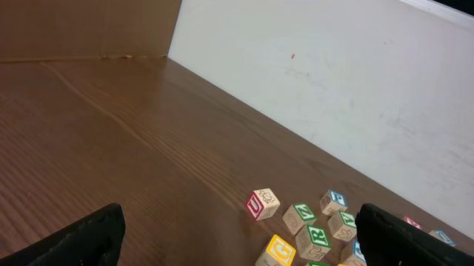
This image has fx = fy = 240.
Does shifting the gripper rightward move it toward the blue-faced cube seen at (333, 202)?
Yes
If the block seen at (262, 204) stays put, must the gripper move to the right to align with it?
Yes
